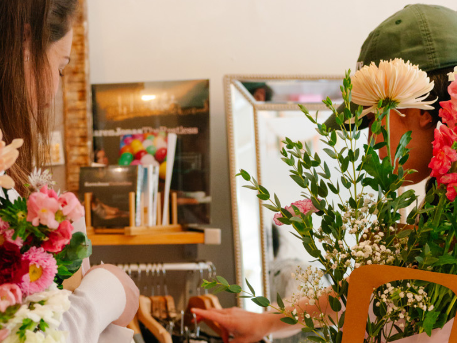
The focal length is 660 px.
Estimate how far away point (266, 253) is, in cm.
213.6
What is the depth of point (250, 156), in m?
2.177
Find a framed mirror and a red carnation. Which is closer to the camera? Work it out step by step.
Framed mirror: at (261, 160), depth ≈ 217.2 cm
Red carnation: at (1, 265), depth ≈ 70.6 cm
Compare the depths: 70.6 < 217.2
Closer: red carnation
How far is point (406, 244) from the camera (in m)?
0.893
